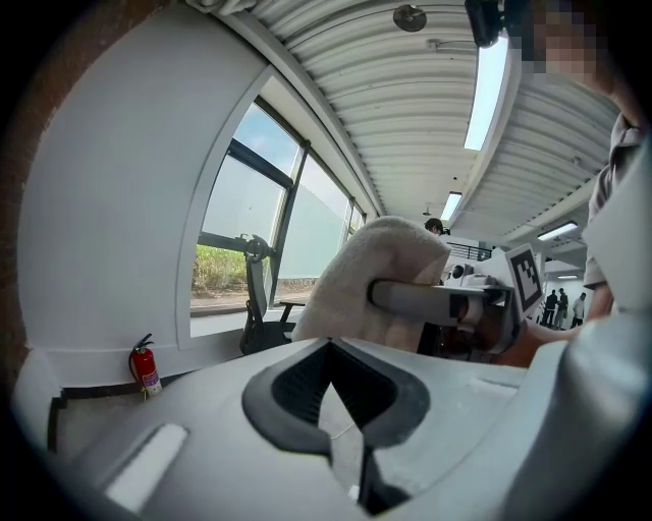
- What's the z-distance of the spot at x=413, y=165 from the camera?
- The depth of the spot at x=413, y=165 is 204.4 cm.
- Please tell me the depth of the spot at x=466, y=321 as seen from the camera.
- In this image, the depth of the spot at x=466, y=321 is roughly 10.0 cm.
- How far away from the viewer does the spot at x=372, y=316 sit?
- In this image, the depth of the spot at x=372, y=316 is roughly 13.3 cm.
